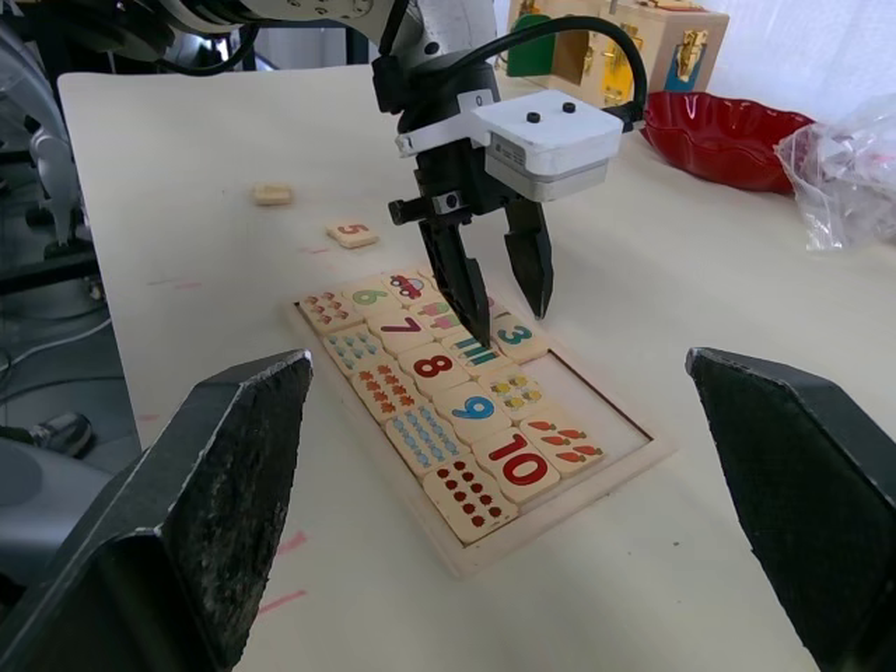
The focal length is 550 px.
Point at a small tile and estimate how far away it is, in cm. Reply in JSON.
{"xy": [468, 497], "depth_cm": 23.2}
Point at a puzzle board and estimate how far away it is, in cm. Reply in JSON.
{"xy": [499, 440], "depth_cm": 25.7}
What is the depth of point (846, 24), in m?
0.66
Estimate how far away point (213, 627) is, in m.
0.06
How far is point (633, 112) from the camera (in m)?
0.25
